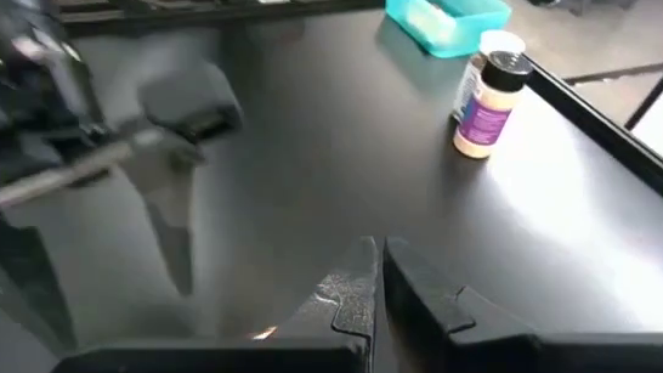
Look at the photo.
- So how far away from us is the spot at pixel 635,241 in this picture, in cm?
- Roughly 38.5 cm.
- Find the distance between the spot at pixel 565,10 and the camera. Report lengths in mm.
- It's about 2776 mm away.
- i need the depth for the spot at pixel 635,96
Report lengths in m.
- The spot at pixel 635,96 sits about 2.072 m away.
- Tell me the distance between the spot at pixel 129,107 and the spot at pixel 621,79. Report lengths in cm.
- Looks like 261.0 cm.
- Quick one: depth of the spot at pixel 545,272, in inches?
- About 13.9 in.
